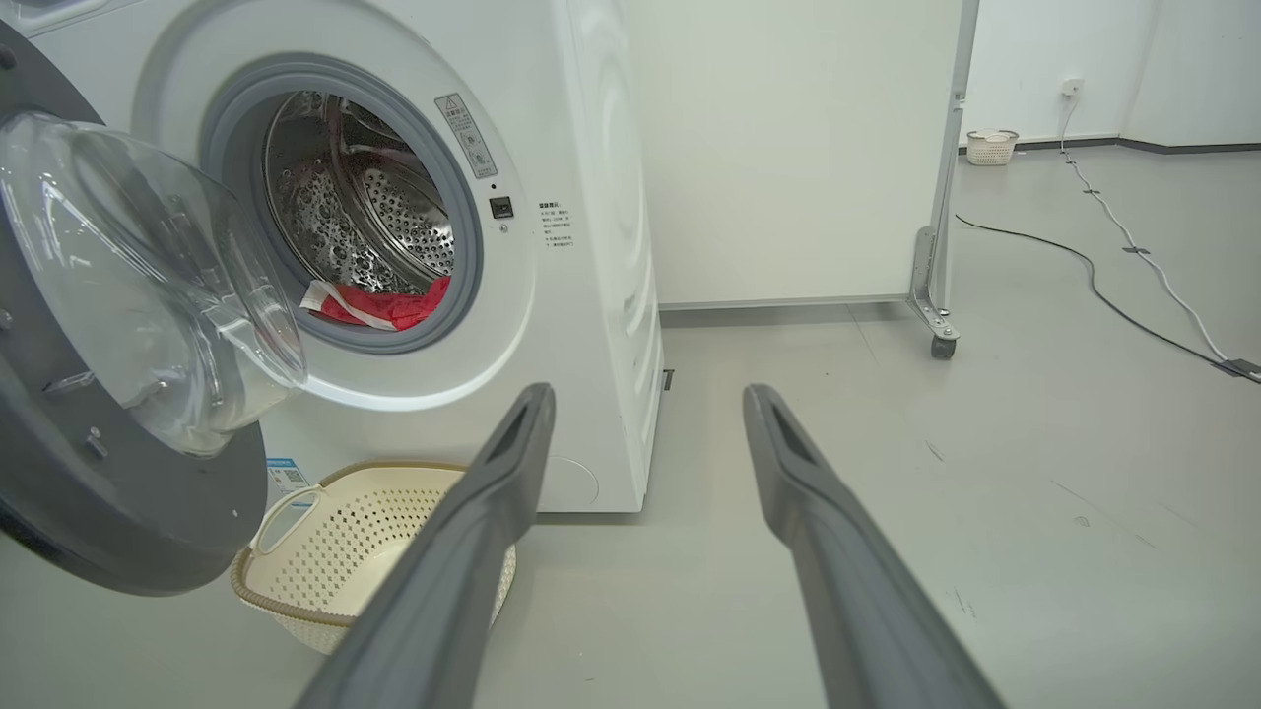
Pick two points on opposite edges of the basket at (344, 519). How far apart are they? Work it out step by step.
Physical size ≈ 23.1 cm
Edges: (274, 616), (386, 463)
Size in the image = √((386 − 274)² + (616 − 463)²) = 190 px
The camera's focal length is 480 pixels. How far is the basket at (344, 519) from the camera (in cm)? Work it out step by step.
Depth = focal length × physical size / size in the image = 480 × 23.1 / 190 = 58.4 cm
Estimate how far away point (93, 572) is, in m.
0.262
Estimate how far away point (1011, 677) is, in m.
0.459
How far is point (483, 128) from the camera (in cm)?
44.7
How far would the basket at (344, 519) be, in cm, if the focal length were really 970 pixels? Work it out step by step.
Depth = focal length × physical size / size in the image = 970 × 23.1 / 190 = 117.9 cm
